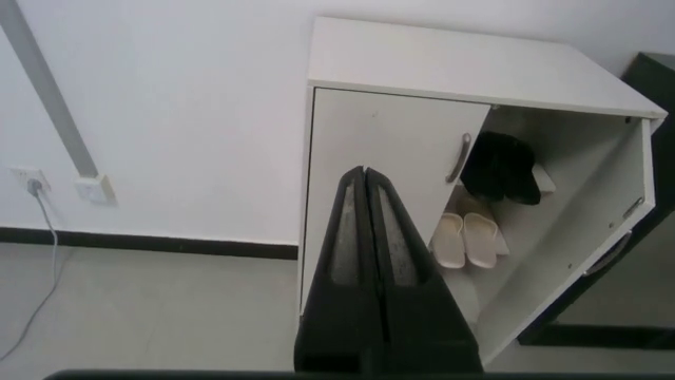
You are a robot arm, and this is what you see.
Query: the camera and the point at <133, 261> more than 0.36m apart?
Result: Yes
Query: the camera and the point at <533, 48> more than 0.2m apart?
Result: Yes
Query: the camera and the point at <190, 34> more than 0.3m apart?
Result: Yes
